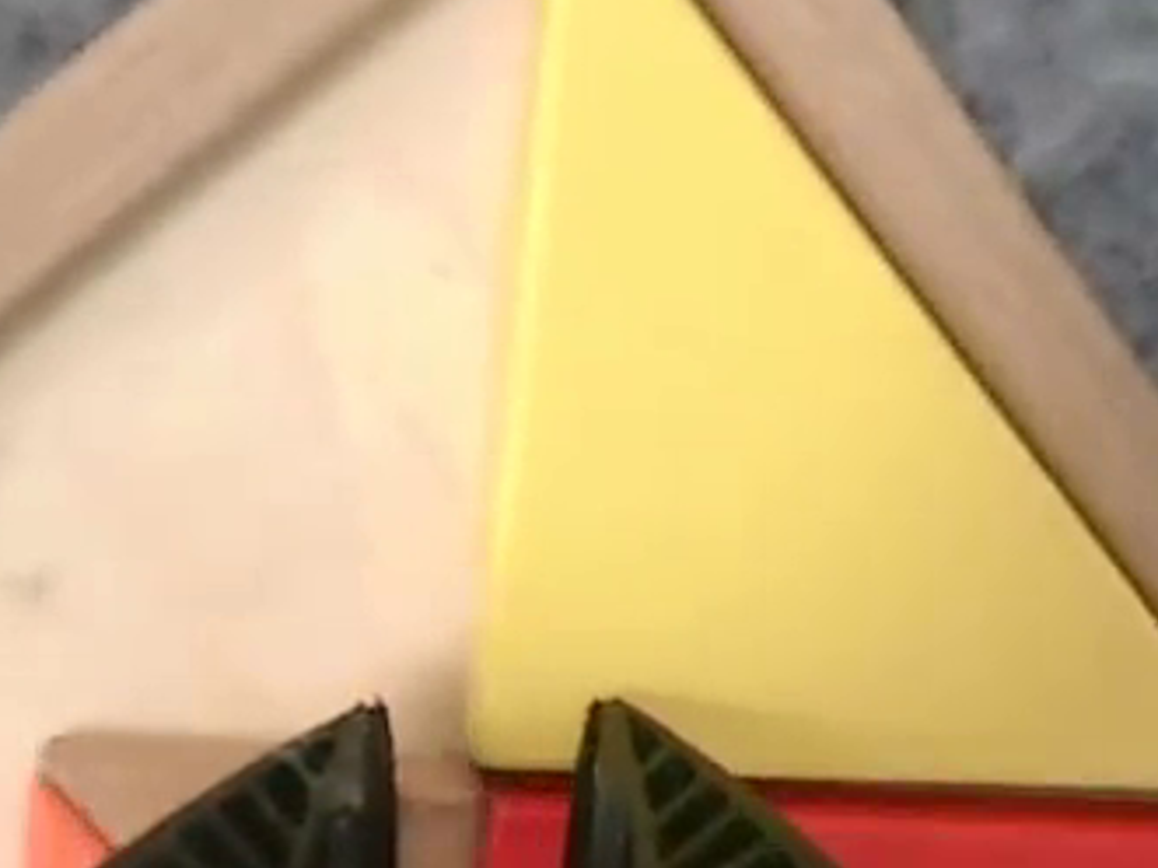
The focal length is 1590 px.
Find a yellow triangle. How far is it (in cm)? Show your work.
Location: (778, 526)
Edges: (480, 647), (925, 314)
Size in the image = √((925 − 480)² + (647 − 314)²) = 556 px
Actual size ≈ 4.5 cm
Depth = focal length × actual size / size in the image = 1590 × 4.5 / 556 = 12.9 cm
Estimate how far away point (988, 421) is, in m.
0.13
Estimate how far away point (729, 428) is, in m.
0.13
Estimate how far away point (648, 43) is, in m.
0.12
